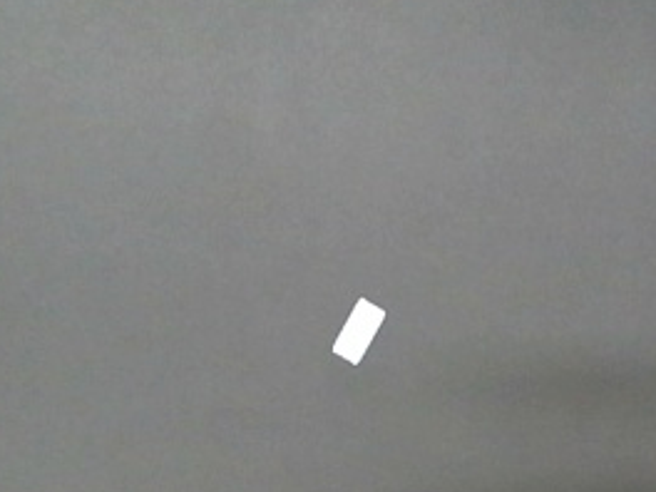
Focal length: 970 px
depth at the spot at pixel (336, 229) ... 55.9 centimeters
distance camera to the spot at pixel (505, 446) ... 56.3 centimeters
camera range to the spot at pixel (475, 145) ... 54.2 centimeters
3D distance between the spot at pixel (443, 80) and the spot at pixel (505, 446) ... 21.4 centimeters
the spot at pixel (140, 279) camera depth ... 57.5 centimeters
